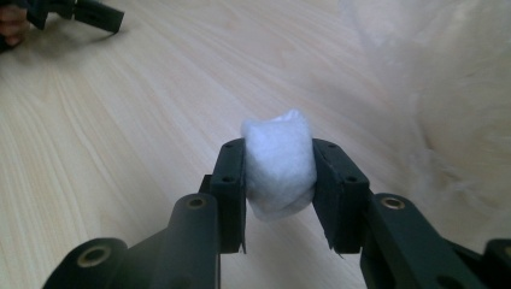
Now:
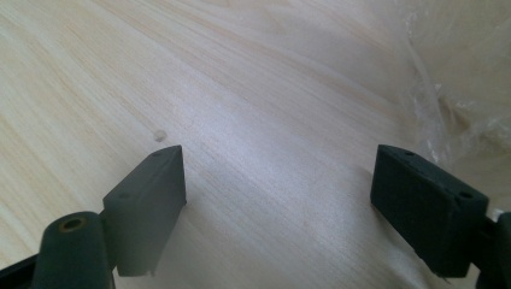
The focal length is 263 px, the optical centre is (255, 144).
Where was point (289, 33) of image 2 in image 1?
[328, 93]
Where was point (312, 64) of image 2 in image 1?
[343, 119]
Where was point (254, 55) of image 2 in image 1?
[299, 108]
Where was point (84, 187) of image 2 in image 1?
[172, 189]
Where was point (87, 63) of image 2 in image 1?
[179, 102]
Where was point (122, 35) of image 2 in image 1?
[204, 83]
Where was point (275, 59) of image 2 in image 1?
[314, 113]
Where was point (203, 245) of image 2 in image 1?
[248, 240]
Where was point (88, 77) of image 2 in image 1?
[179, 112]
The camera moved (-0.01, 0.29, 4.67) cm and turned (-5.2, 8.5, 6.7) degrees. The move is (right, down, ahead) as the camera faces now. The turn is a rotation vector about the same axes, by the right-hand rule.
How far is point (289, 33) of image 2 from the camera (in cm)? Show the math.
Match in image 1: (328, 93)
Lens distortion: small
With the camera's turn undone = (328, 93) rotated by (5.2, -8.5, -6.7) degrees = (281, 64)
Parallax in y = 64 - 33 = 31 px
Pixels from centre = 64 - 144 = -80 px
Depth = (focal length * move down - pixels from centre * move ahead) / parallax = (263 * 0.29 - (-80) * 4.67) / 31 = (76.27 - (-373.6)) / 31 = 449.87 / 31 = 14.5 cm
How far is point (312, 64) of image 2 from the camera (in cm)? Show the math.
Match in image 1: (343, 119)
Lens distortion: small
With the camera's turn undone = (343, 119) rotated by (5.2, -8.5, -6.7) degrees = (298, 88)
Parallax in y = 88 - 64 = 24 px
Pixels from centre = 88 - 144 = -56 px
Depth = (focal length * move down - pixels from centre * move ahead) / parallax = (263 * 0.29 - (-56) * 4.67) / 24 = (76.27 - (-261.52)) / 24 = 337.79 / 24 = 14.1 cm
